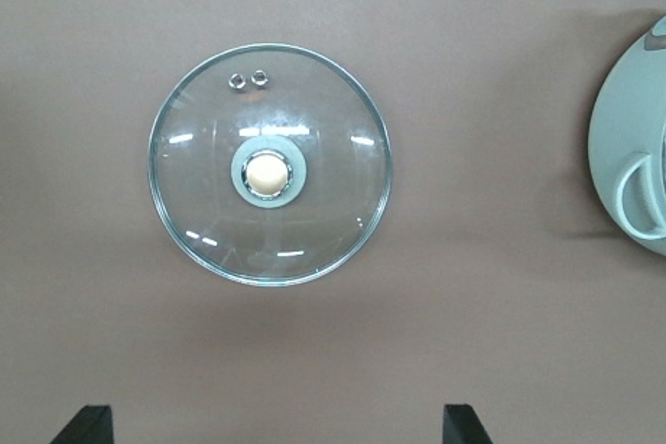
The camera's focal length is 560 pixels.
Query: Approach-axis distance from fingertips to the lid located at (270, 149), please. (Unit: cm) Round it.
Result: 38 centimeters
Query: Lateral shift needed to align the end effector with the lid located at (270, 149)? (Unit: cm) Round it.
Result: left: 3 centimeters
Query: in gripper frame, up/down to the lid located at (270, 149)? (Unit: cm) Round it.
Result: up: 8 centimeters
